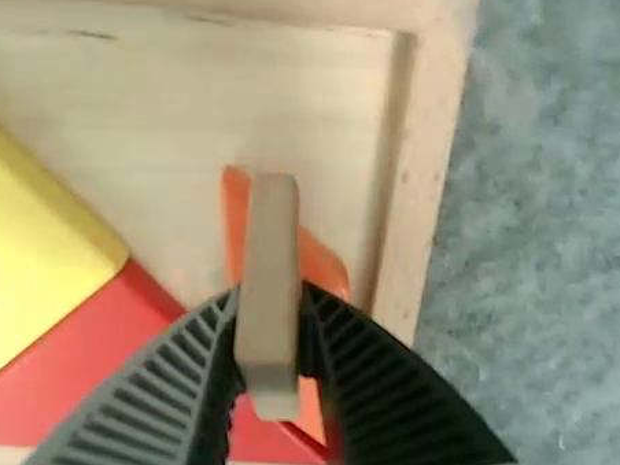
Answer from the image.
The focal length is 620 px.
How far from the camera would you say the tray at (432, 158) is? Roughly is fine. Depth: 12 centimeters.
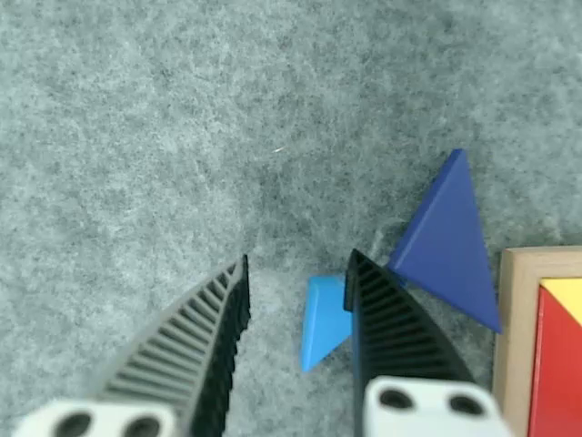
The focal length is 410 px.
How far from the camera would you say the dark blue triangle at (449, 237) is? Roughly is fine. Depth: 14 centimeters.
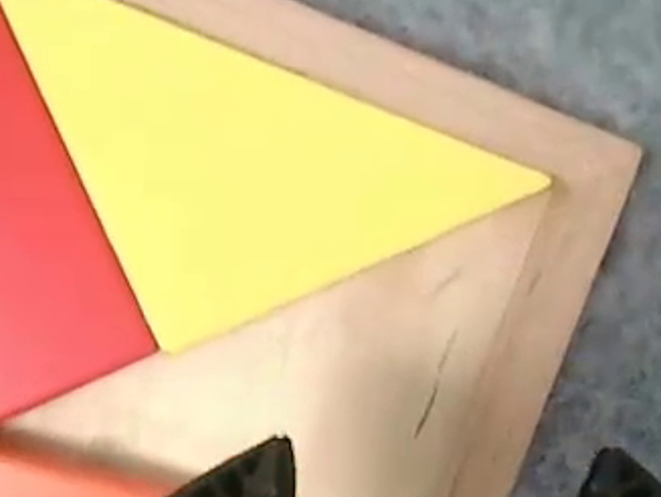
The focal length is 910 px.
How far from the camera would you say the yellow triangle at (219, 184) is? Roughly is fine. Depth: 15 centimeters.
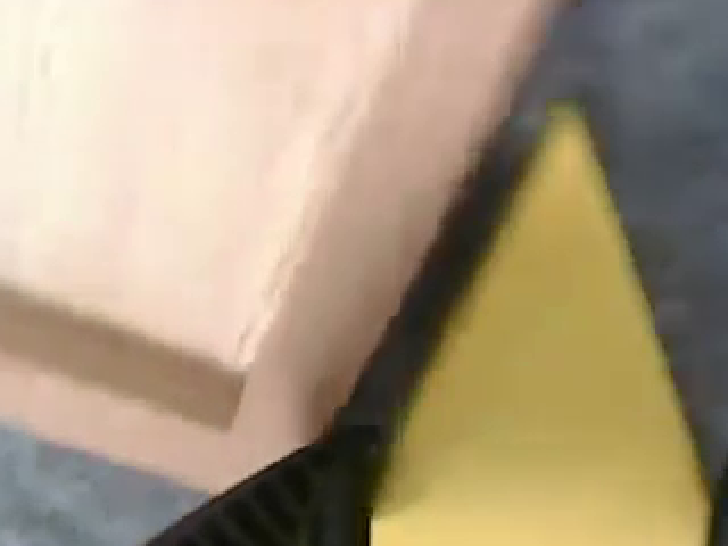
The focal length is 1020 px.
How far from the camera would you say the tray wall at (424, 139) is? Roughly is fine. Depth: 10 centimeters.
